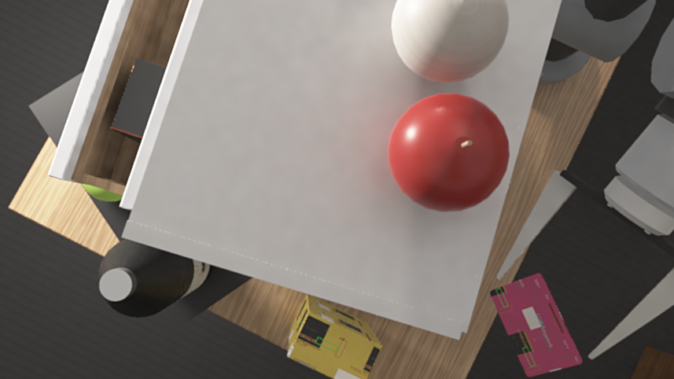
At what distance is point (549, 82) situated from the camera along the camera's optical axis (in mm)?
860

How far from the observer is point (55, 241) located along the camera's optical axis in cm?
171.5

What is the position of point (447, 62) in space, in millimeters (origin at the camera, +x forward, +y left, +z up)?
(301, -61, 70)

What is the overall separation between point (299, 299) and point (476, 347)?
285mm

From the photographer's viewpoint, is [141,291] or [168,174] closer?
[168,174]

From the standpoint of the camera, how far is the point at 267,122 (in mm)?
343

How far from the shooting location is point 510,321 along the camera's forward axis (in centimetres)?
52.3

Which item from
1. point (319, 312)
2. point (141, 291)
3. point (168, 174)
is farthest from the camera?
point (319, 312)

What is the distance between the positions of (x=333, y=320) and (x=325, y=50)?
0.425 metres

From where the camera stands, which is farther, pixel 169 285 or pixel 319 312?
pixel 319 312

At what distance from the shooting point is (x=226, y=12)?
13.60 inches

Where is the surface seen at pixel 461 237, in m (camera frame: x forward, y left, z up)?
(0.347, -0.079, -0.031)

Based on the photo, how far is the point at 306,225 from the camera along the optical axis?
13.42 inches

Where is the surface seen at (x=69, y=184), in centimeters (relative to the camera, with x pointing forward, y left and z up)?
(82.2, 40.2, 0.8)

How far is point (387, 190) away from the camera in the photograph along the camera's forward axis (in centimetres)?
34.6

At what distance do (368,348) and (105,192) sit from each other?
417 millimetres

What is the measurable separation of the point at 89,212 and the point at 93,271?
1.002 metres

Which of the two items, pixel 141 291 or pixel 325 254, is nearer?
pixel 325 254

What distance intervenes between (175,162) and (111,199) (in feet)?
1.611

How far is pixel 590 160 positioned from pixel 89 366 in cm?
175.4

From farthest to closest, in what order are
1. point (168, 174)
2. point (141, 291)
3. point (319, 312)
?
1. point (319, 312)
2. point (141, 291)
3. point (168, 174)

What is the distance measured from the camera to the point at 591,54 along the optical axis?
754mm

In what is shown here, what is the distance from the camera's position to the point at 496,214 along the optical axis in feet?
1.147
